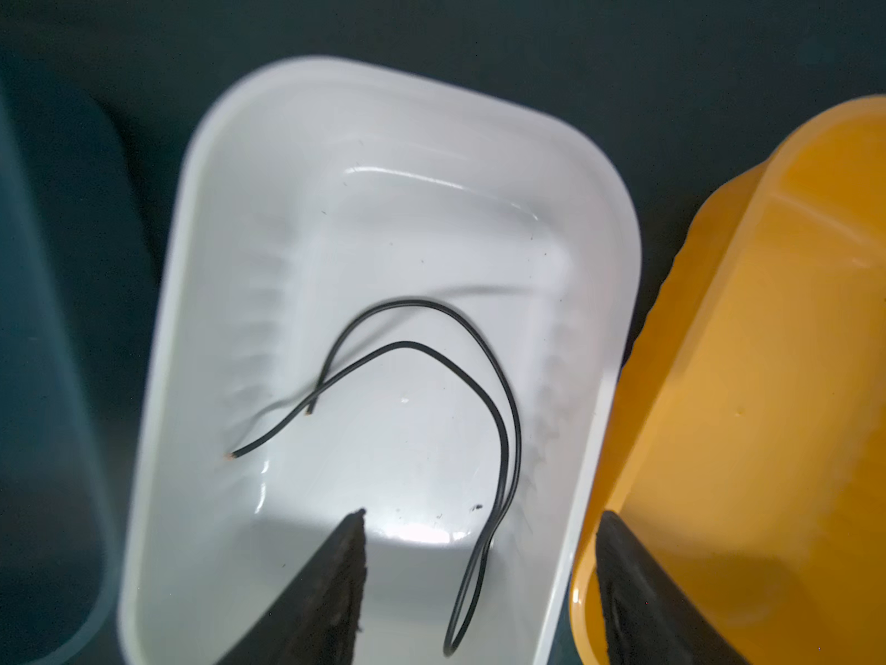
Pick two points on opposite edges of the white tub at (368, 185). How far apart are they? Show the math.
Real size ≈ 16.1 cm
Opposite edges: (154, 349), (604, 423)
Apparent size = √((604 - 154)² + (423 - 349)²) = 456 px
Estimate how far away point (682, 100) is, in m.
0.191
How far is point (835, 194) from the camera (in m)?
0.181
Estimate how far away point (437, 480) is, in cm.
20.1
